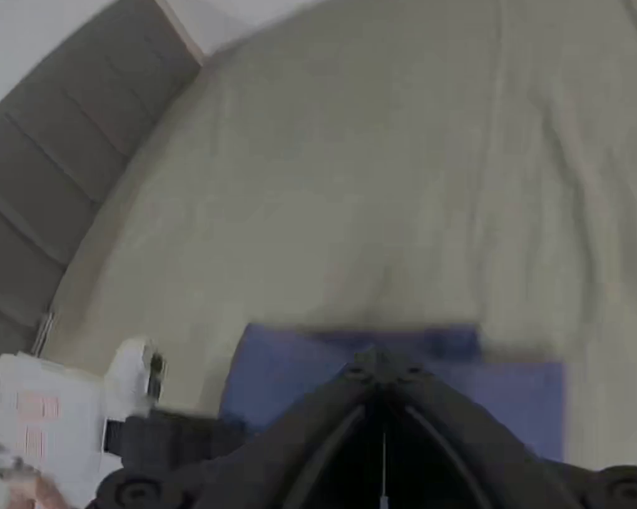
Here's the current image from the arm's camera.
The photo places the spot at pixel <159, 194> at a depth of 0.620 metres.
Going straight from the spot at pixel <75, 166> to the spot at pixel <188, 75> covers 0.509 metres.
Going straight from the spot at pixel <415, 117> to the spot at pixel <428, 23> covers 0.300 metres.
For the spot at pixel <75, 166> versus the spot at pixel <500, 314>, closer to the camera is the spot at pixel <500, 314>.
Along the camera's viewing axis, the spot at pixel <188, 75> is 1.020 metres out.
